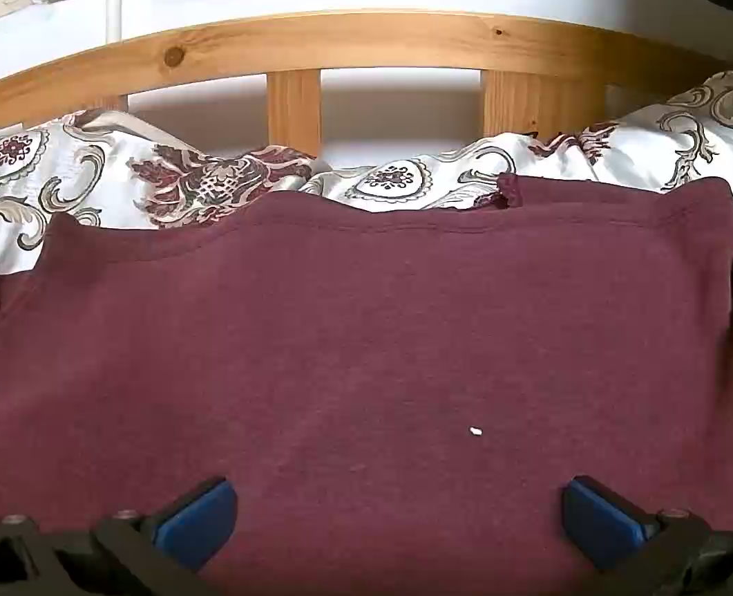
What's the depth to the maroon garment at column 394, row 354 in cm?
Approximately 18.4 cm.
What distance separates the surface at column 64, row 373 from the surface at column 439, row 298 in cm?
Approximately 16.1 cm.
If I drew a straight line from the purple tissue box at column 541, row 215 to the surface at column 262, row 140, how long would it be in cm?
Purple tissue box not found.
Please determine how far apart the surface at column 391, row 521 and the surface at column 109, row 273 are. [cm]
Approximately 19.7 cm.
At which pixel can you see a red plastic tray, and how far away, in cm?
Not in frame.
